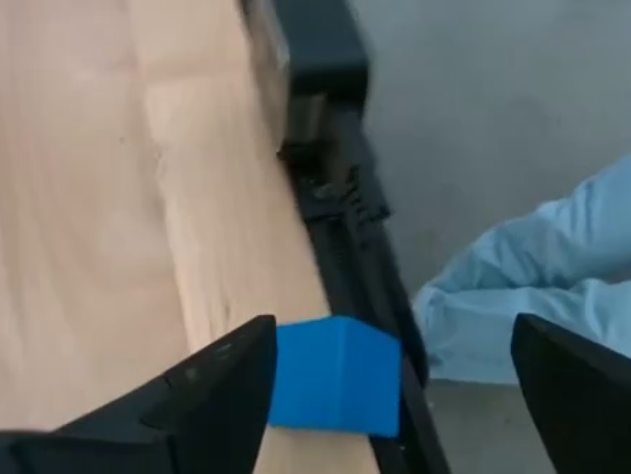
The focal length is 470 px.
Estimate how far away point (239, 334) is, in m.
0.09
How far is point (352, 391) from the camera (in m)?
0.12
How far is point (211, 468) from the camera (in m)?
0.07
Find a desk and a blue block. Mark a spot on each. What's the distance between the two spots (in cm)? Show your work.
Desk: pixel (45, 215), depth: about 15.3 cm
Blue block: pixel (338, 375), depth: about 12.2 cm
Offset across the image: about 10.9 cm
Depth offset = 15.3 - 12.2 = 3.1 cm
Total distance = sqrt(offset across the image^2 + depth offset^2) = sqrt(10.9^2 + 3.1^2) = 11.3 cm
